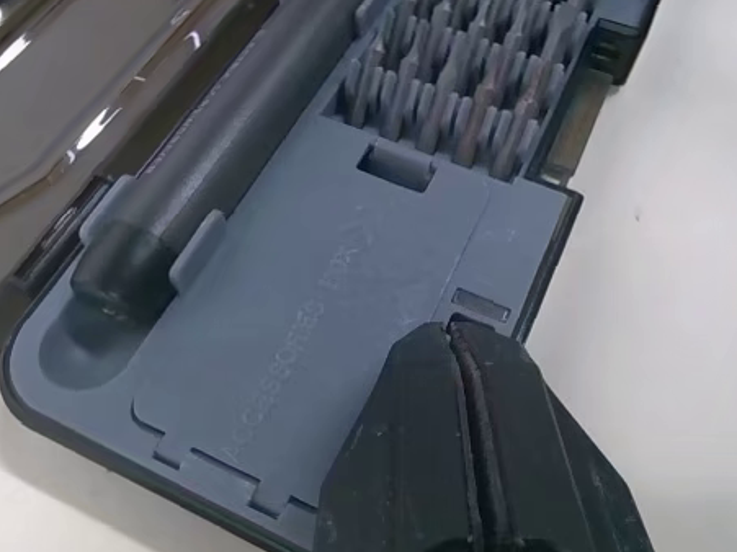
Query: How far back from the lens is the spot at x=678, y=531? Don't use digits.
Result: Eleven centimetres
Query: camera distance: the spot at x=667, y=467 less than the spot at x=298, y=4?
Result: Yes
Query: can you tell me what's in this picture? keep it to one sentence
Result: an open gray tool case with a dark cylindrical handle and rows of small metal bits sits on a white surface, with black gripper fingers reaching in from the bottom.
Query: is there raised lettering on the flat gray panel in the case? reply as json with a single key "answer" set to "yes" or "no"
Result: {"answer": "yes"}
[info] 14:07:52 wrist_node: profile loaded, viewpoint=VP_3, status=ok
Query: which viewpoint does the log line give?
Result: the log line gives the viewpoint as VP_3.
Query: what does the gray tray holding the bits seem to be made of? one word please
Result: plastic
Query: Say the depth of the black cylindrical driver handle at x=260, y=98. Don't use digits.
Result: Twelve centimetres
